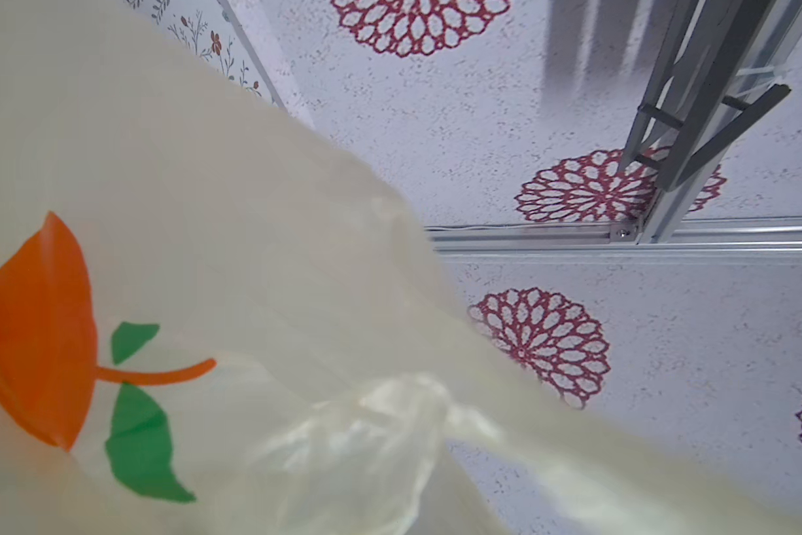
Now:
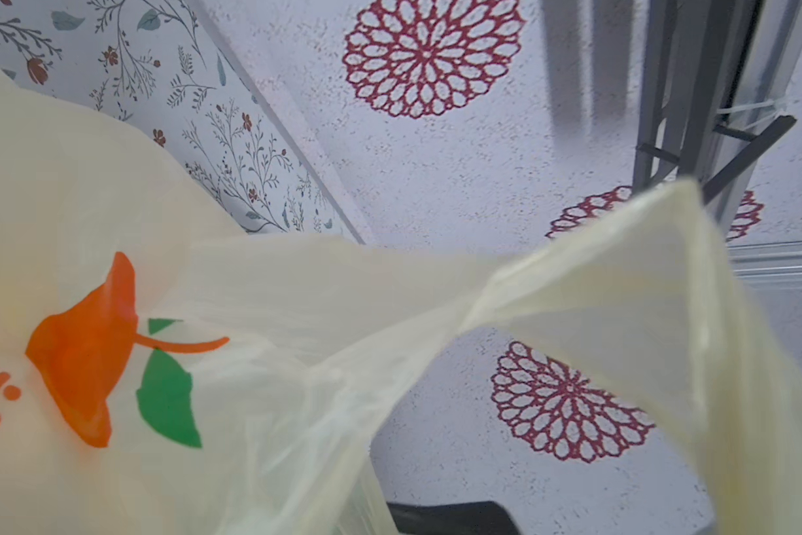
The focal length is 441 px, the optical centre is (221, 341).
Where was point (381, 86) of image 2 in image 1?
[368, 14]
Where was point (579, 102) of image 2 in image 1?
[576, 53]
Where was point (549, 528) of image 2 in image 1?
[492, 486]
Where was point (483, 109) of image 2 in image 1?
[474, 52]
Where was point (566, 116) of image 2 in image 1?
[559, 68]
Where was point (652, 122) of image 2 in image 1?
[660, 80]
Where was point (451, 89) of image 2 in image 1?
[445, 24]
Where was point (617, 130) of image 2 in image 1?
[607, 88]
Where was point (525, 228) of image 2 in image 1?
[496, 189]
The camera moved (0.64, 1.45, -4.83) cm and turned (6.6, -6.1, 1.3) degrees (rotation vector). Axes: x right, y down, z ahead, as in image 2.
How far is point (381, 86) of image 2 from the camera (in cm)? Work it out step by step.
In image 1: (368, 14)
Lens distortion: small, but non-square pixels can throw off triangulation
Estimated depth ≈ 51.5 cm
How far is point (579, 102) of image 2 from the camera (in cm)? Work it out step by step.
In image 1: (576, 53)
Lens distortion: small, but non-square pixels can throw off triangulation
Estimated depth ≈ 47.4 cm
